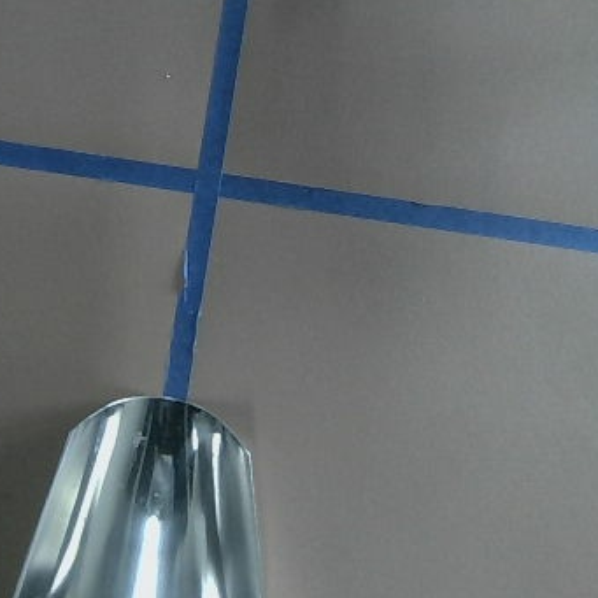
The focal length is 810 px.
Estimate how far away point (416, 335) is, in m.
0.337
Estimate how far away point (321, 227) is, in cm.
33.7
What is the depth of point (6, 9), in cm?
33.4
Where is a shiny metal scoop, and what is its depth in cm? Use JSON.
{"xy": [139, 590], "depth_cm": 30.6}
